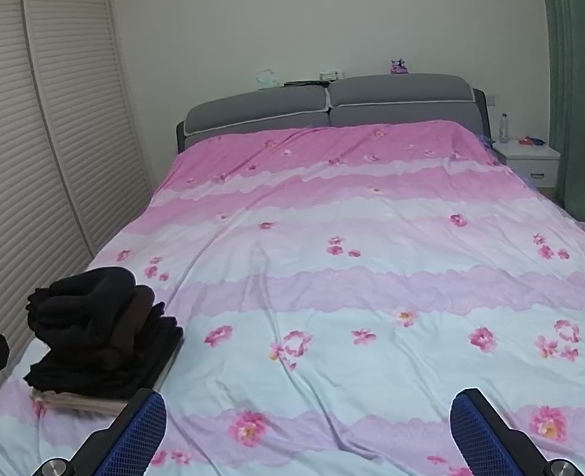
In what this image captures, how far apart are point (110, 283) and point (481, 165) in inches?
51.58

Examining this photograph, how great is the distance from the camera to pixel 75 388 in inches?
22.49

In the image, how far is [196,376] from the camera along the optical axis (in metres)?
0.668

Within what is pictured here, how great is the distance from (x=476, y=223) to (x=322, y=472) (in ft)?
2.579

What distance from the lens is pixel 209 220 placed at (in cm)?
125.9

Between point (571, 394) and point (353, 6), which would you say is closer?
point (571, 394)

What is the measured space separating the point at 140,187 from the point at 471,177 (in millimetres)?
2198

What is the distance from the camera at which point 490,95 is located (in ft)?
6.554

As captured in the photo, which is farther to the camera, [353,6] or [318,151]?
[353,6]

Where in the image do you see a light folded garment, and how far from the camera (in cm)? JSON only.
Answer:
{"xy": [77, 401], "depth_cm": 60.4}

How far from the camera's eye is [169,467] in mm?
509

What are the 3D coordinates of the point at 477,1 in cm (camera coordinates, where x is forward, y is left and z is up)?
(172.0, -110.2, 151.6)

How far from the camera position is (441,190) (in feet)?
3.786

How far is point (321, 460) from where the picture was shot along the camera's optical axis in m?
0.475

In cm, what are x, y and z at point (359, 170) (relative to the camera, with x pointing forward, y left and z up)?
(142.2, -26.2, 27.1)

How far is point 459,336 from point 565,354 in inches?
8.81

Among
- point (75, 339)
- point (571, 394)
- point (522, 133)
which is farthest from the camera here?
point (522, 133)

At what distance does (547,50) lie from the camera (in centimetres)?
172.0
